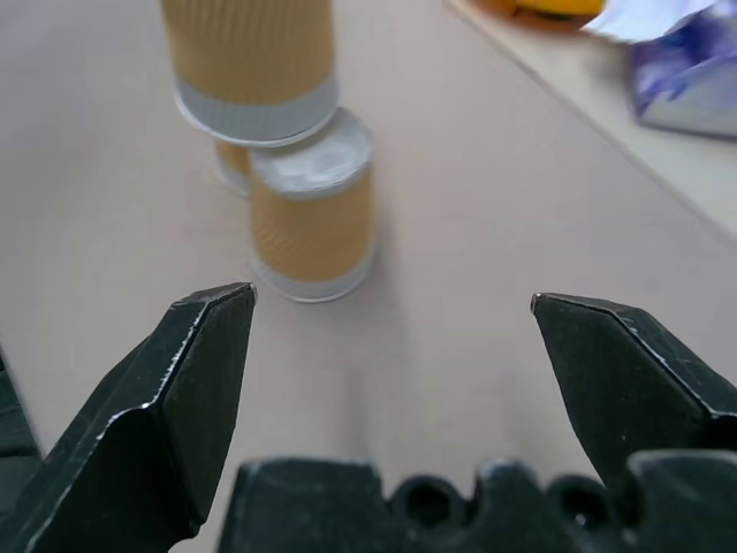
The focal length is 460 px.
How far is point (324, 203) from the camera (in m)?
0.18
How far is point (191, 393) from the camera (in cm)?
6.5
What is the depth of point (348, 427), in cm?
21.5
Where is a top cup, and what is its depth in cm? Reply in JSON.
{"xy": [255, 60], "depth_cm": 15.5}
